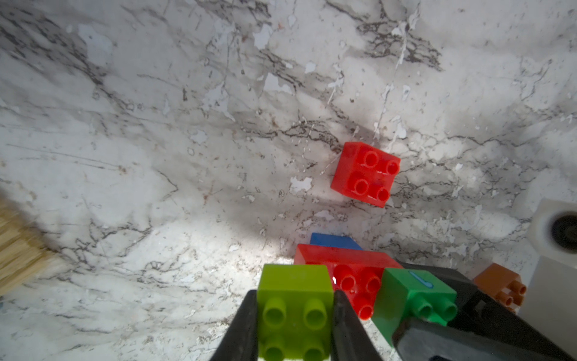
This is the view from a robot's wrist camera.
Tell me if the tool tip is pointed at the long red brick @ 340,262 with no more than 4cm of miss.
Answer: Yes.
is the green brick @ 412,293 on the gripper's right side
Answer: Yes.
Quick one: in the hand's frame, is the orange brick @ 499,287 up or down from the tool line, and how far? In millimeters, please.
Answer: Shift 68mm down.
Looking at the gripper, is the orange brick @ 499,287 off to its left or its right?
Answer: Hmm, right.
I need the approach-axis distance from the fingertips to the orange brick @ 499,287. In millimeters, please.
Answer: That'd be 58mm.
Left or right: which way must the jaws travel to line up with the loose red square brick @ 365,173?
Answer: Easy: right.
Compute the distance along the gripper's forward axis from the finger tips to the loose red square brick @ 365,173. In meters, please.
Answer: 0.051m.
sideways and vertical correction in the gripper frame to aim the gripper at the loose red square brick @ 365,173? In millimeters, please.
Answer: Shift 46mm to the right and 37mm up.
